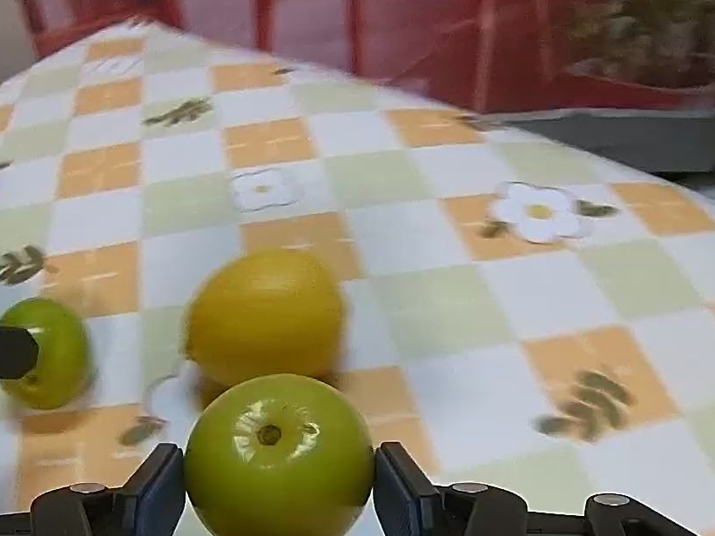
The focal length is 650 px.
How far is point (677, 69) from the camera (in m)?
0.88
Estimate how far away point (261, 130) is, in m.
0.42
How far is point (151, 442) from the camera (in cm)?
25.4
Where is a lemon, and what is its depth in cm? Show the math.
Pixel: (267, 313)
Endpoints: (185, 325), (343, 306)
Size in the image = √((343 − 185)² + (325 − 306)²) = 159 px
Real size ≈ 6.1 cm
Depth = focal length × real size ÷ size in the image = 650 × 6.1 ÷ 159 = 24.9 cm
